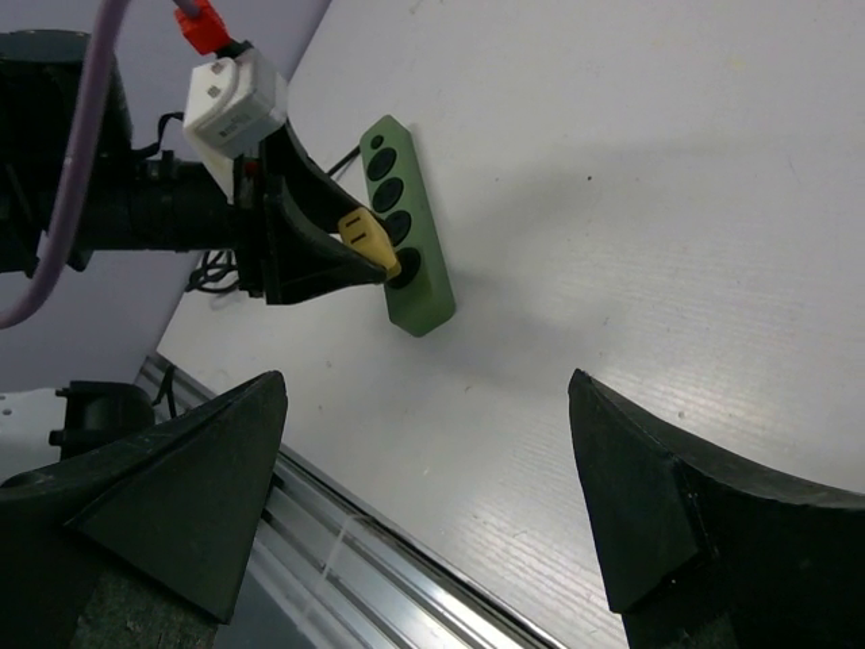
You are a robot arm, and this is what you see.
Operator: Seen in this image, does the gripper lie right or left of the yellow plug?
Robot: right
Operator: Could the fingertips reach the long green power strip by traveling at most 39 cm in a straight line? Return a boolean.
Robot: True
